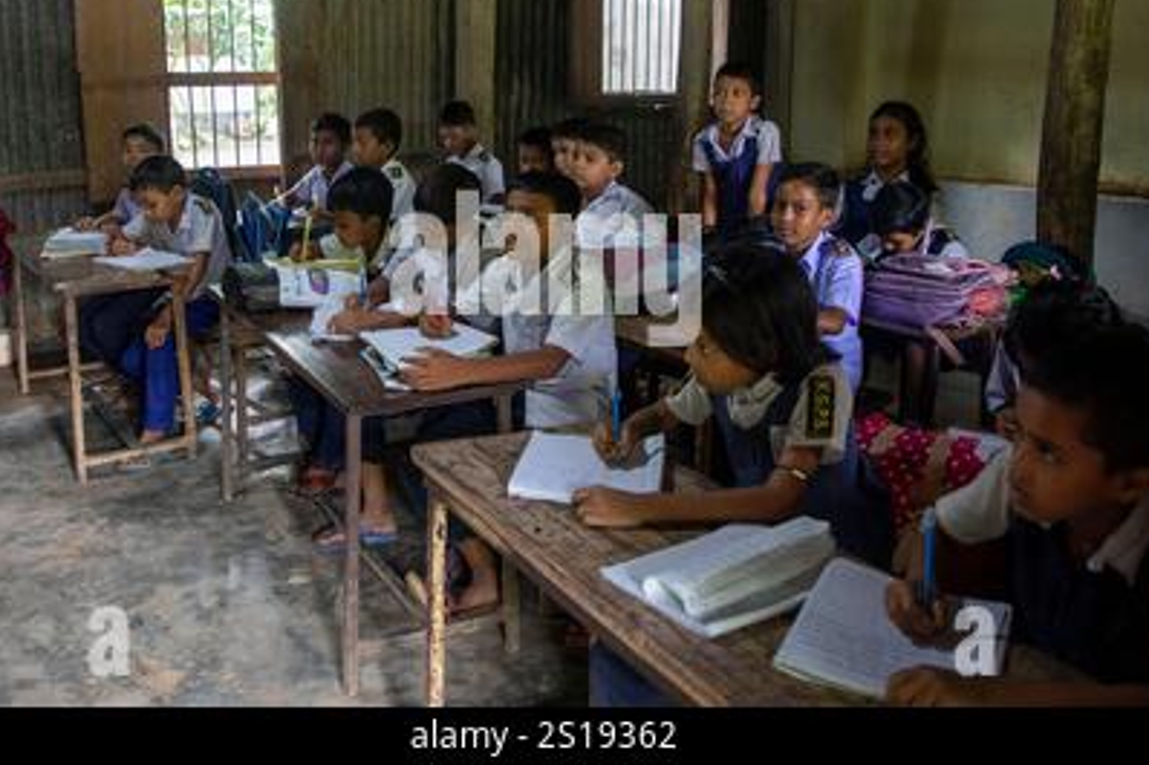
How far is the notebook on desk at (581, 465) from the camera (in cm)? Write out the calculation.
Endpoints: (513, 466), (664, 471)
Actual size ≈ 26.9 cm
Size in pixels = √((664 - 513)² + (471 - 466)²) = 151 px
Focal length ≈ 1150 px
Depth = focal length × actual size / size in pixels = 1150 × 26.9 / 151 = 204.9 cm
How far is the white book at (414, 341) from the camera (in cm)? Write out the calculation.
Endpoints: (369, 353), (493, 335)
Actual size ≈ 31.8 cm
Size in pixels = √((493 - 369)² + (353 - 335)²) = 125 px
Depth = focal length × actual size / size in pixels = 1150 × 31.8 / 125 = 292.6 cm
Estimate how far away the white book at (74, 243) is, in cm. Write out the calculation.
Endpoints: (42, 244), (108, 239)
Actual size ≈ 26.3 cm
Size in pixels = √((108 - 42)² + (244 - 239)²) = 66 px
Depth = focal length × actual size / size in pixels = 1150 × 26.3 / 66 = 458.3 cm
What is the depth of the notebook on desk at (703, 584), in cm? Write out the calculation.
Endpoints: (623, 592), (828, 524)
Actual size ≈ 29.8 cm
Size in pixels = √((828 - 623)² + (592 - 524)²) = 216 px
Depth = focal length × actual size / size in pixels = 1150 × 29.8 / 216 = 158.7 cm
